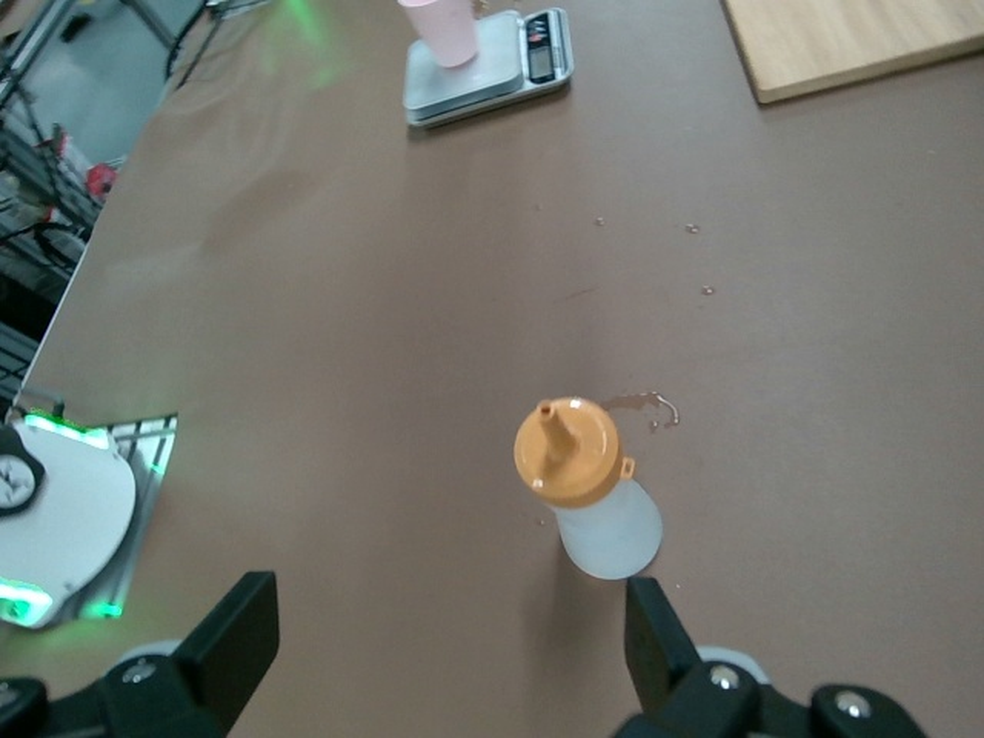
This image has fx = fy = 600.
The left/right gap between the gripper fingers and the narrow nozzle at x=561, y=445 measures 4.4 centimetres to the right.
